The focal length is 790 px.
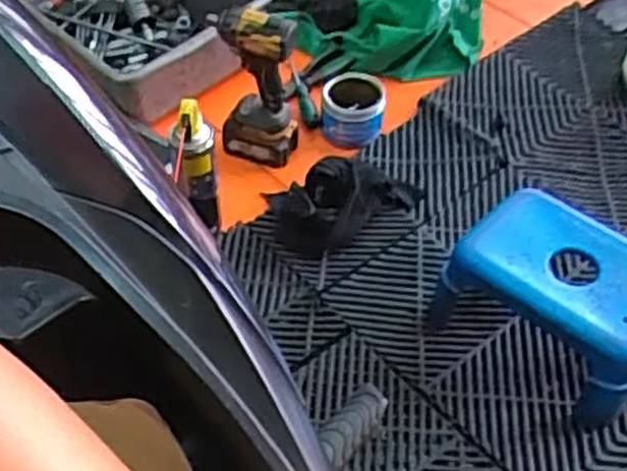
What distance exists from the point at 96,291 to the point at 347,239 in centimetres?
94.5

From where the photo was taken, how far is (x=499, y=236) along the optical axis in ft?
3.462

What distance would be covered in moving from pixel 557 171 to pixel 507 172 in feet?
0.260

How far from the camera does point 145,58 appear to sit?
146.6cm

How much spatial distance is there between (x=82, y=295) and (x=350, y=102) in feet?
3.781

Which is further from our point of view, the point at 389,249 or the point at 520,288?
the point at 389,249

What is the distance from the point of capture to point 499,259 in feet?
3.412

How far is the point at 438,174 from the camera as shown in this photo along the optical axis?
135.8 centimetres

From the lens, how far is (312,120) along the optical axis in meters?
1.429

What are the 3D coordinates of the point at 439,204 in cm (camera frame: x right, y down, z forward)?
(19.5, -4.5, 130.3)

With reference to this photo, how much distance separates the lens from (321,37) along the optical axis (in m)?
1.591

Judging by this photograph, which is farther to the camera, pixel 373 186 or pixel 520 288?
pixel 373 186

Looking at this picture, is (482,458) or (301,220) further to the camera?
(301,220)

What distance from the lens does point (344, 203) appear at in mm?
1226

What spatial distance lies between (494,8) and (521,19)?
0.057 metres

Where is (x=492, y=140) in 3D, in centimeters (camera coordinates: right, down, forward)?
(29.5, -15.4, 141.0)

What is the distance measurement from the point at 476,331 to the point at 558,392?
130 millimetres

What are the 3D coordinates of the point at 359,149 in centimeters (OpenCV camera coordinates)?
(7.3, -14.1, 136.3)

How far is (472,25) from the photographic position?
62.68 inches

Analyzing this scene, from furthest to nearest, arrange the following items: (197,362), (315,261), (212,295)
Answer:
(315,261) → (212,295) → (197,362)

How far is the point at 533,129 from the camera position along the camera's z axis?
1.439 metres

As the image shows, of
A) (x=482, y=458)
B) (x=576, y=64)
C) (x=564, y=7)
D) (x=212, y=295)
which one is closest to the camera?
(x=212, y=295)

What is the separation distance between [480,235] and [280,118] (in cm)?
40.7
